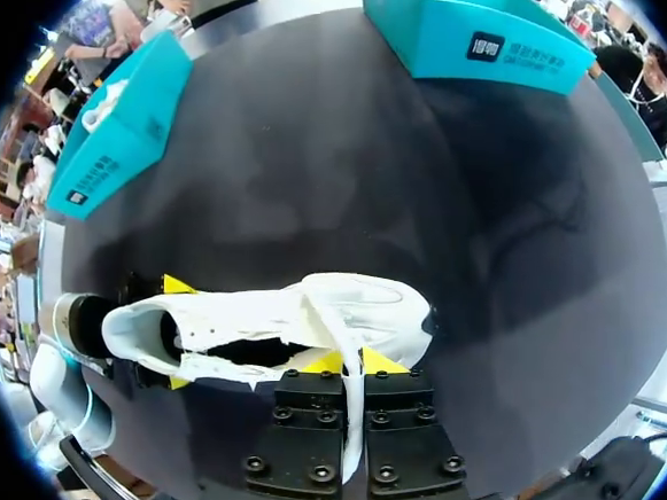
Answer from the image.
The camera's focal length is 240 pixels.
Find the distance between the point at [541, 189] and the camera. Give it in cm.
21.5 cm

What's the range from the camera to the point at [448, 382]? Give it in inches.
7.7 in

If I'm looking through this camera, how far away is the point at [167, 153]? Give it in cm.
31.5 cm

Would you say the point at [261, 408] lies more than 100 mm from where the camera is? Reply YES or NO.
YES

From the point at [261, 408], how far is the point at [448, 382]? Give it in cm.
20.4 cm

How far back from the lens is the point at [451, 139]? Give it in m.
0.244 m

